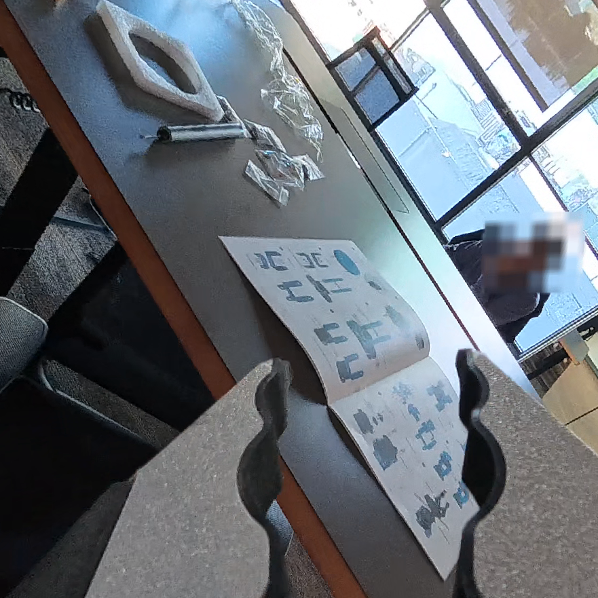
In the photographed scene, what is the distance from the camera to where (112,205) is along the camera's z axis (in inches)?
21.44

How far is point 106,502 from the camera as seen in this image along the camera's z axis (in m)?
0.089

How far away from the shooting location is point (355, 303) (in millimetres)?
691

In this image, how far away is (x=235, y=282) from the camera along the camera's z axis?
56.9 centimetres
